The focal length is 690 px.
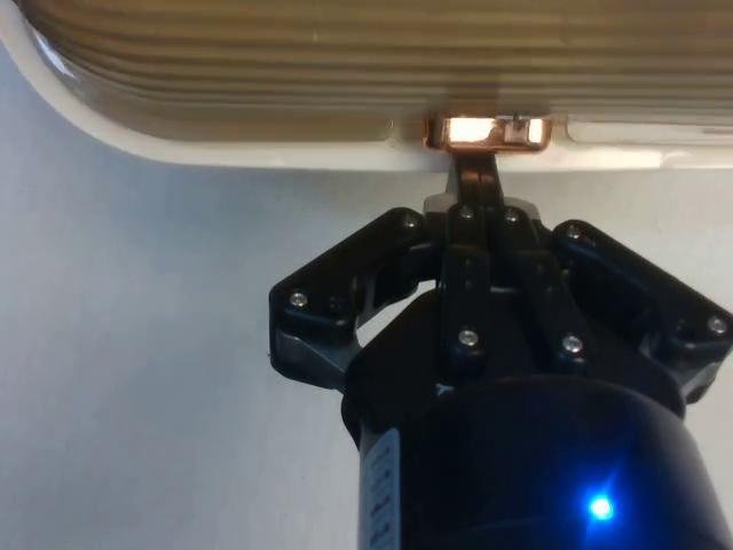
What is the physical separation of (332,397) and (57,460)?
0.598 feet

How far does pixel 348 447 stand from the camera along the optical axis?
45.2 cm

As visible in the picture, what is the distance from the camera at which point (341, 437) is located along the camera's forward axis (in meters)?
0.450

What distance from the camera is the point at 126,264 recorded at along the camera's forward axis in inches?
16.62

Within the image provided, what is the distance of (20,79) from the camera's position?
0.397 meters

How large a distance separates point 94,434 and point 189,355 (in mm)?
82

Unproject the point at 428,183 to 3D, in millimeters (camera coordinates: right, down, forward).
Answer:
(36, -61, 410)

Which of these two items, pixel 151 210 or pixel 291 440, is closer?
pixel 151 210

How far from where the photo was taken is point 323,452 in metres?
0.452

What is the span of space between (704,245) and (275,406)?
0.280 metres

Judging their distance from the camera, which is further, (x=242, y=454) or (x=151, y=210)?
(x=242, y=454)

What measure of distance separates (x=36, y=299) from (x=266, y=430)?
0.162m

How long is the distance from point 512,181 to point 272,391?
7.74 inches

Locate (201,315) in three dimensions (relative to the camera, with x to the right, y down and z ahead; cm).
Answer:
(-10.3, 1.8, 43.0)

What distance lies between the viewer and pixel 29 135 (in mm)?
405

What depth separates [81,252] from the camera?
0.421 metres

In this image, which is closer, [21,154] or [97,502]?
[21,154]

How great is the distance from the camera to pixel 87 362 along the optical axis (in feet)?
1.433

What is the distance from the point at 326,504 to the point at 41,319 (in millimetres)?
215

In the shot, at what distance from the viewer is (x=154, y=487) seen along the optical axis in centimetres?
45.8

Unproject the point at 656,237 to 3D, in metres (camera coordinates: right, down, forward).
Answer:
(0.172, -0.030, 0.419)
